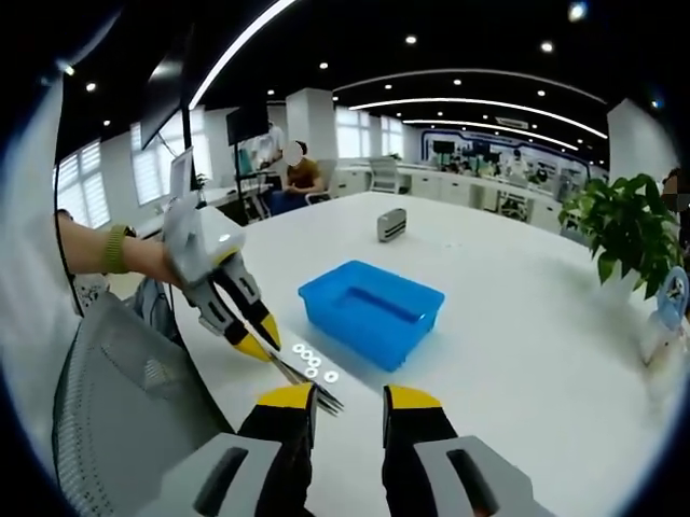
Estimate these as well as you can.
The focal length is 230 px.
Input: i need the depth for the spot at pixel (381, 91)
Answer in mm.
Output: Depth: 3538 millimeters.
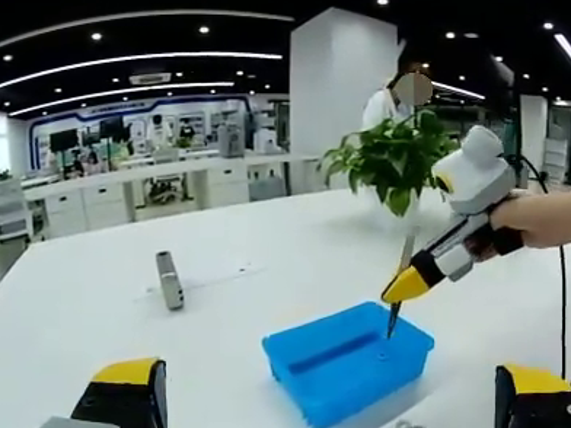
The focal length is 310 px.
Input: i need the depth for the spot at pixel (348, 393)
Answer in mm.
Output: Depth: 247 millimeters.
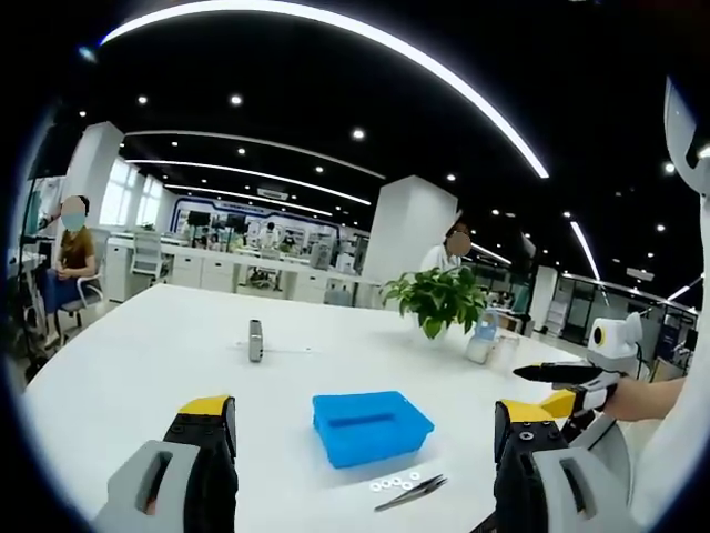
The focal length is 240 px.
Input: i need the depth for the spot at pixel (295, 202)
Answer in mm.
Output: Depth: 5214 millimeters.
